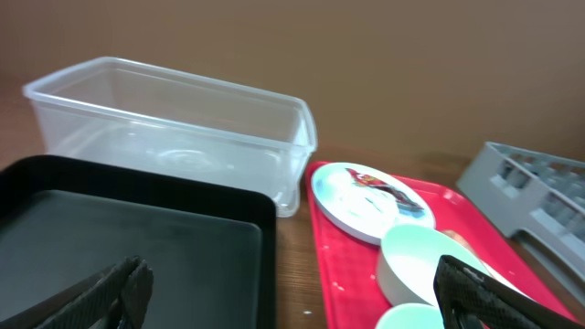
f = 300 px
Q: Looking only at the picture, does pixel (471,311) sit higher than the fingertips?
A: No.
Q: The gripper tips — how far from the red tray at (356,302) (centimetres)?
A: 23 cm from the fingertips.
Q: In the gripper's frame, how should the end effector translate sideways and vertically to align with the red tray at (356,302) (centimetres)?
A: You'd move 6 cm right and 18 cm down.
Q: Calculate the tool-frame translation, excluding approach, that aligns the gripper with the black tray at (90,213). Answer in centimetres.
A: Go 21 cm left and 11 cm down.
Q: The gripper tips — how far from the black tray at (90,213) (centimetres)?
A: 30 cm from the fingertips.
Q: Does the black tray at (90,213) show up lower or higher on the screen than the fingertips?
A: In the image, the black tray at (90,213) appears higher than the fingertips.
